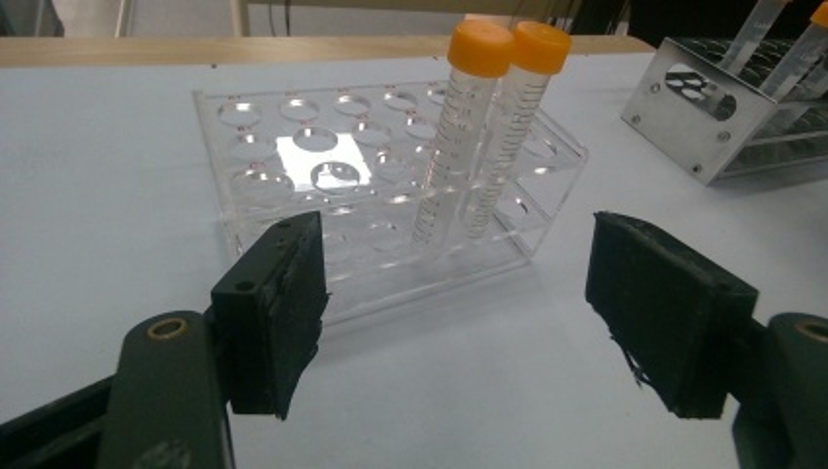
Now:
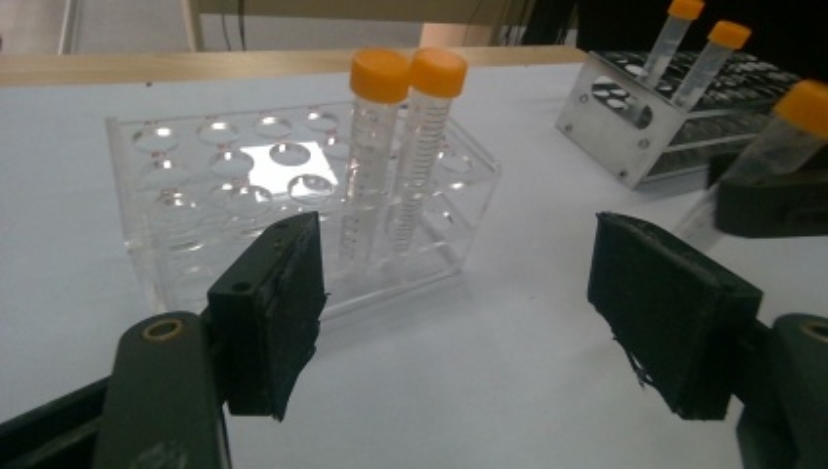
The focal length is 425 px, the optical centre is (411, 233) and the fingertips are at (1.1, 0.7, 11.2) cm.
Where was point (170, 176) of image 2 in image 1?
[255, 151]
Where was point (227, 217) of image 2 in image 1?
[309, 195]
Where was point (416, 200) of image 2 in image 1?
[499, 184]
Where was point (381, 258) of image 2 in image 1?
[455, 245]
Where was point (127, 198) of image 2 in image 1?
[219, 170]
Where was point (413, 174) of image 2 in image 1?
[499, 157]
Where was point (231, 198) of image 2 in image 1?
[314, 175]
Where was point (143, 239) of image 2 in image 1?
[236, 212]
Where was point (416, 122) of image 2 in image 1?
[510, 100]
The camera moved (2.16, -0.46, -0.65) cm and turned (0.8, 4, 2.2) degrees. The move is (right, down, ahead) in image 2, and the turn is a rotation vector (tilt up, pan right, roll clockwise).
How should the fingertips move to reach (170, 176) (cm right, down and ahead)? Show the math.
Same point in image 1: (255, 151)
Lens distortion: small
Without the rotation = (255, 151) rotated by (-0.8, -4, -2.2) degrees = (218, 162)
Disparity in x = 218 − 170 = 48 px
Pixels from centre = 218 − 411 = -193 px
Depth = (focal length × move right − pixels from centre × move ahead) / disparity = (425 × 2.16 − (-193) × (-0.65)) / 48 = (918 − 125.45) / 48 = 792.55 / 48 = 16.5 cm
Right of the camera = (x − centre x) × depth / focal length = (170 − 411) × 16.5 / 425 = -9.4 cm
Down from the camera = (y − centre y) × depth / focal length = (176 − 233) × 16.5 / 425 = -2.2 cm
Offset = (right, down, depth) − fingertips = (-9.4, -2.2, 16.5) − (1.1, 0.7, 11.2) = (-10.5, -2.9, 5.3) cm
Would the fingertips close on that exact spot? no
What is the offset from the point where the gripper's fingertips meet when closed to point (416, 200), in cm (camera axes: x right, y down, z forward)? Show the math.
Same point in image 1: (499, 184)
Lens distortion: small
Without the rotation = (499, 184) rotated by (-0.8, -4, -2.2) degrees = (467, 188)
Disparity in x = 467 − 416 = 51 px
Pixels from centre = 467 − 411 = 56 px
Depth = (focal length × move right − pixels from centre × move ahead) / disparity = (425 × 2.16 − 56 × (-0.65)) / 51 = (918 − (-36.4)) / 51 = 954.4 / 51 = 18.7 cm
Right of the camera = (x − centre x) × depth / focal length = (416 − 411) × 18.7 / 425 = 0.2 cm
Down from the camera = (y − centre y) × depth / focal length = (200 − 233) × 18.7 / 425 = -1.5 cm
Offset = (right, down, depth) − fingertips = (0.2, -1.5, 18.7) − (1.1, 0.7, 11.2) = (-0.9, -2.2, 7.5) cm
Would the fingertips close on that exact spot? no
